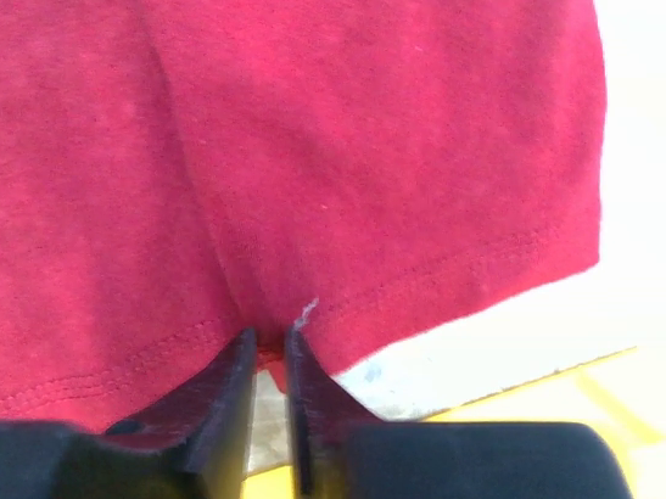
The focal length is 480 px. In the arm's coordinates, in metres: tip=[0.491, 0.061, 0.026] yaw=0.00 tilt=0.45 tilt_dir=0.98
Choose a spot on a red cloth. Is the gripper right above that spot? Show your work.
Red cloth: at (132, 175)
Spot straight below the gripper: (266, 333)
Offset right in the image ≈ -0.033 m
Offset up in the image ≈ 0.052 m
Image right, in the arm's axes = (cos(yaw), sin(yaw)) = (cos(0.00), sin(0.00)) = (1.000, 0.000)
Image up, in the arm's axes = (-sin(yaw), cos(yaw)) = (0.000, 1.000)
Move = offset right × image right + offset up × image up = -0.033 × (1.000, 0.000) + 0.052 × (0.000, 1.000) = (-0.033, 0.052) m
Target = tip + move = (0.491, 0.061) + (-0.033, 0.052) = (0.458, 0.113) m
Distance to move = √((-0.033)² + 0.052²) = 0.062 m
Lined up (within 0.02 m)? 0.062 ≥ 0.02, so no
